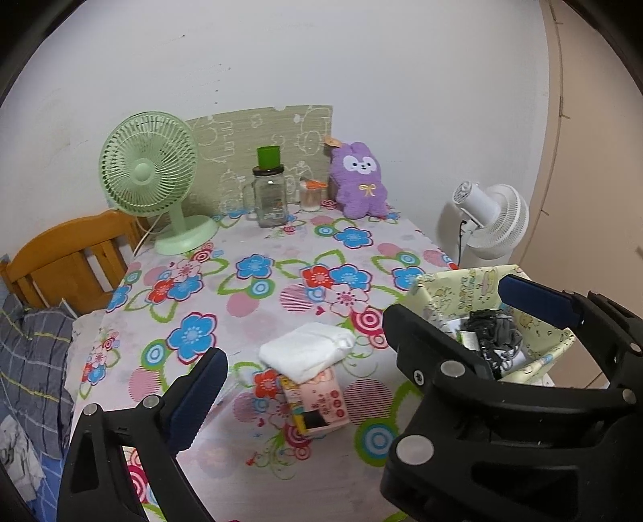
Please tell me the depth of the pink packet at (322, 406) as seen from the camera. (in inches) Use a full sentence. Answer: The pink packet at (322, 406) lies at roughly 8.5 in from the camera.
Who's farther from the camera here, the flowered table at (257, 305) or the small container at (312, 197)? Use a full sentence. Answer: Of the flowered table at (257, 305) and the small container at (312, 197), the one with the larger depth is the small container.
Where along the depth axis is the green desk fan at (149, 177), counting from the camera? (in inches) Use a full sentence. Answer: From the look of it, the green desk fan at (149, 177) is 13.2 in from the camera.
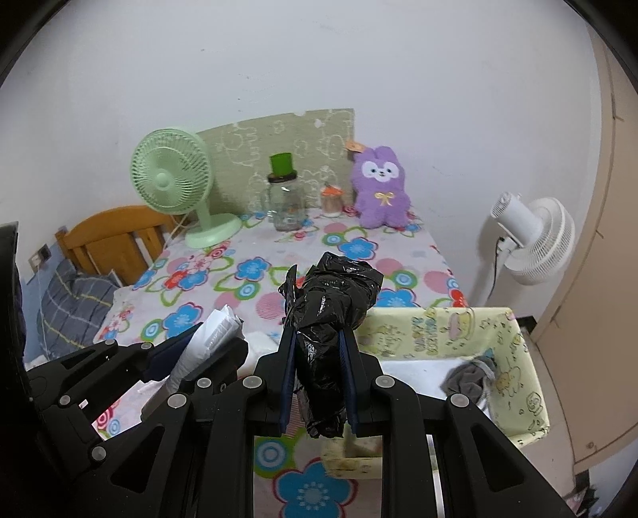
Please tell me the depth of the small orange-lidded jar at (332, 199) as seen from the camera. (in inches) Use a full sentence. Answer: The small orange-lidded jar at (332, 199) lies at roughly 23.8 in from the camera.
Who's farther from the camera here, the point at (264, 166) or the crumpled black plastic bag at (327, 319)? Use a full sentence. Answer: Of the point at (264, 166) and the crumpled black plastic bag at (327, 319), the one with the larger depth is the point at (264, 166).
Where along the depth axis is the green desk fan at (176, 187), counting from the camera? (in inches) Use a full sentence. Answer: From the look of it, the green desk fan at (176, 187) is 17.7 in from the camera.
